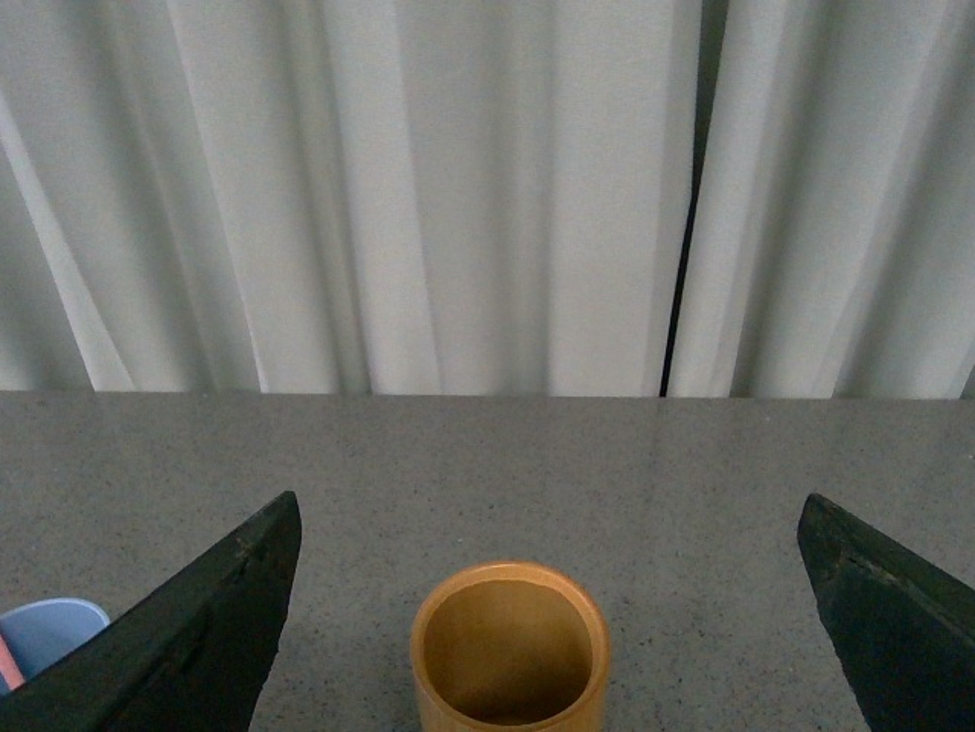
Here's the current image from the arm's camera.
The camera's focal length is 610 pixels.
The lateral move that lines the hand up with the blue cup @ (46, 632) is 22.8 centimeters left.
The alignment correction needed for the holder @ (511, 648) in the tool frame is 0.3 centimeters right and 19.6 centimeters down.
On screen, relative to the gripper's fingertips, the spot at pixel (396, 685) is lower.
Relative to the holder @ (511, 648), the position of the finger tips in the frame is higher.
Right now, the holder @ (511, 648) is 22.6 centimeters from the gripper tips.
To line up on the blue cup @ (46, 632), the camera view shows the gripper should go down.
